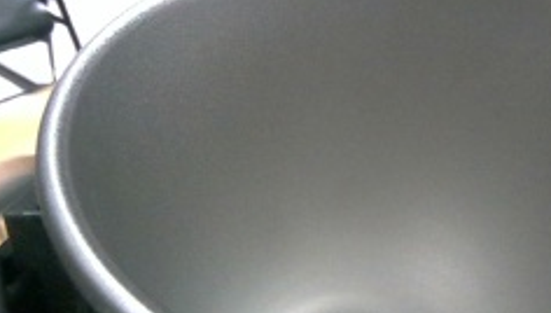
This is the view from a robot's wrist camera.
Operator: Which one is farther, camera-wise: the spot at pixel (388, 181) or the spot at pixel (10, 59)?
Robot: spot at pixel (10, 59)
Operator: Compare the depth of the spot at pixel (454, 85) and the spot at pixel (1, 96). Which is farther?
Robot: spot at pixel (1, 96)
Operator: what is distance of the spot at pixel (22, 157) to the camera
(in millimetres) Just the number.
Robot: 394
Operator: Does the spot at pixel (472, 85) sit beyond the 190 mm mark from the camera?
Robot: Nope.
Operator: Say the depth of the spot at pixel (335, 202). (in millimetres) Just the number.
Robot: 131
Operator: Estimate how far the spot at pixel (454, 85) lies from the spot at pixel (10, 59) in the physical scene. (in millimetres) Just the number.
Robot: 1928
